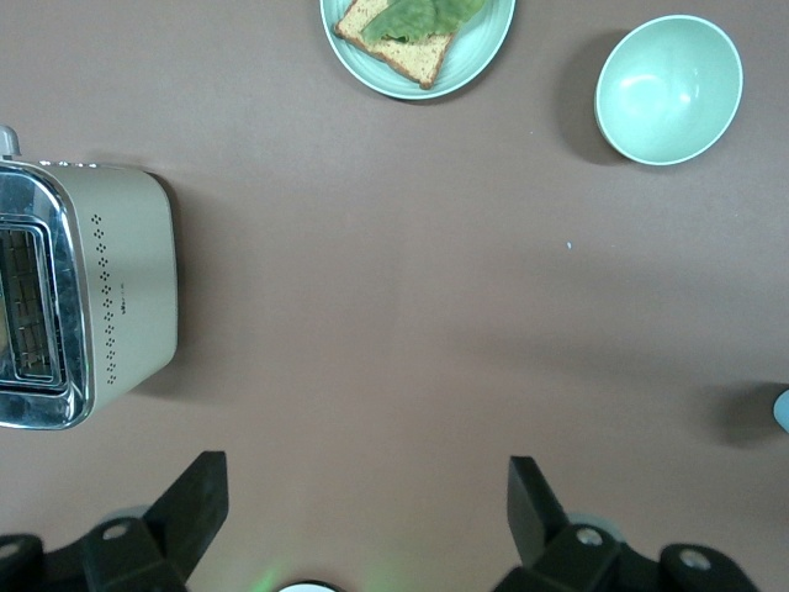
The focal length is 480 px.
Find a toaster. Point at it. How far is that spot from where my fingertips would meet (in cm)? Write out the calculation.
Where the fingertips would meet: at (368, 482), depth ≈ 16.4 cm
Toaster: at (89, 290), depth ≈ 43.5 cm
Forward = object depth - fingertip depth = 43.5 - 16.4 = 27.1 cm
Right of the fingertips ≈ -27.3 cm
Down from the fingertips ≈ -7.2 cm
Straight-line distance = √(forward² + right² + down²) = √(27.1² + (-27.3)² + (-7.2)²) = 39.1 cm
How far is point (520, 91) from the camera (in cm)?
51.5
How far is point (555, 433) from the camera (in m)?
0.603
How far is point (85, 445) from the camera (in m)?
0.660
